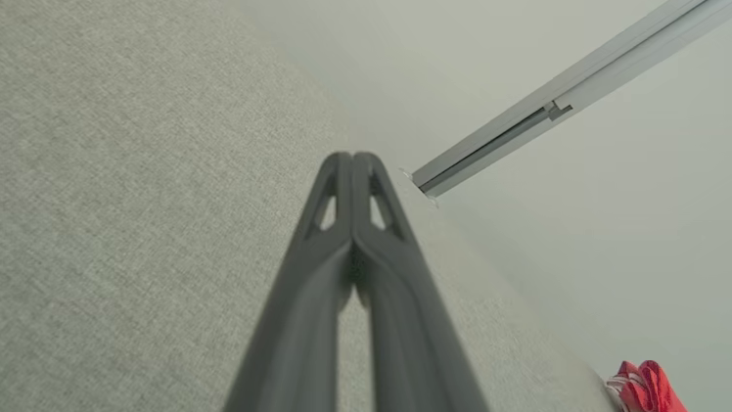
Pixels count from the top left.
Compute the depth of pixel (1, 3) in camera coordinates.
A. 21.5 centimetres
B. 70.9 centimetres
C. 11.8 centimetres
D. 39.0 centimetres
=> A.
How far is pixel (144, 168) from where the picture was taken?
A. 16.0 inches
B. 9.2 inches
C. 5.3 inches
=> B.
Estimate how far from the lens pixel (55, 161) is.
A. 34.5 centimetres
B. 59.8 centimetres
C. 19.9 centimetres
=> C.
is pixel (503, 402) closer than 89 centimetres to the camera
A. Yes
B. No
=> A.
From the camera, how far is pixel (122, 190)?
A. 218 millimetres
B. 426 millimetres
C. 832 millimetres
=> A.
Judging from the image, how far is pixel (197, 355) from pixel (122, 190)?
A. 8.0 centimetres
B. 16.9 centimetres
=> A.
